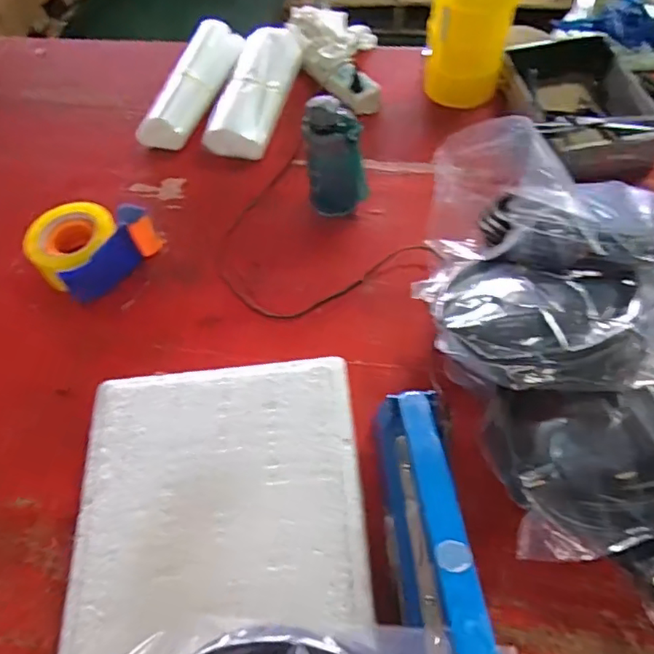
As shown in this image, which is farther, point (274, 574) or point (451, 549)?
point (274, 574)

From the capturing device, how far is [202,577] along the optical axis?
0.528 m

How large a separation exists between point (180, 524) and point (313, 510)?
0.131m

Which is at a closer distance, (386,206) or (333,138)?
(333,138)

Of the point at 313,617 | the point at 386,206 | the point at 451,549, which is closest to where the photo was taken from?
the point at 451,549

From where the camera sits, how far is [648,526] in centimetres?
52.4

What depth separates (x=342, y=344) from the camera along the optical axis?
0.736 metres

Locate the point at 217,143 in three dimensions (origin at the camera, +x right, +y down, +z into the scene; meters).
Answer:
(-0.167, -0.279, 0.875)

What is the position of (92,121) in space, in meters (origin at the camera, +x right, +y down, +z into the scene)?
(-0.430, -0.378, 1.055)

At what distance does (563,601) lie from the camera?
56.4 cm

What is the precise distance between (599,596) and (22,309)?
2.790 ft

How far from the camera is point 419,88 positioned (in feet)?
3.179

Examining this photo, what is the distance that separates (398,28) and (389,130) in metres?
1.150

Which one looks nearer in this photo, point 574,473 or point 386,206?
point 574,473

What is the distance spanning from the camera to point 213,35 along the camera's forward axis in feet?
3.137

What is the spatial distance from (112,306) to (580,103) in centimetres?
78.1

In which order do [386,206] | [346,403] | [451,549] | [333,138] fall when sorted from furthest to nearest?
[386,206] → [333,138] → [346,403] → [451,549]

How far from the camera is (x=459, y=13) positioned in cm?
82.2

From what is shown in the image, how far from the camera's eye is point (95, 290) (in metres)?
0.763

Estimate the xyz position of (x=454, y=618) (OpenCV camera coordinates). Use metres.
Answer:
(0.089, 0.204, 0.401)

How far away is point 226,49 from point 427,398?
706 mm

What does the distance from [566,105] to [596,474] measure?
0.629m

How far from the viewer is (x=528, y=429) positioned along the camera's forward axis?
1.928 feet
